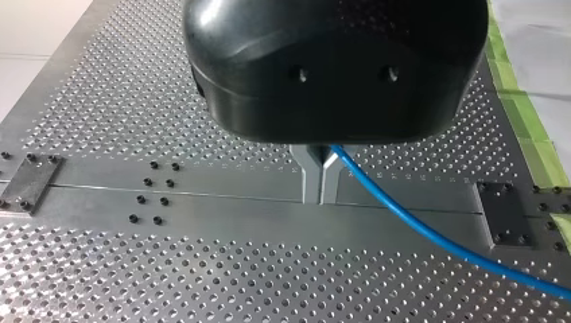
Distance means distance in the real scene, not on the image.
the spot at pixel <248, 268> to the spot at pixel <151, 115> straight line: 12.3 inches
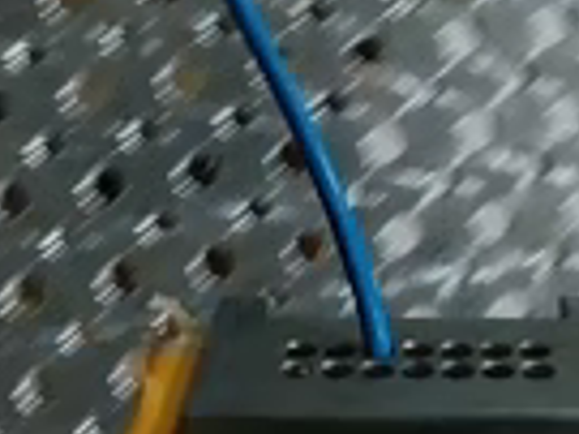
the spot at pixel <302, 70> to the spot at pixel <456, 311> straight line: 2.4 inches
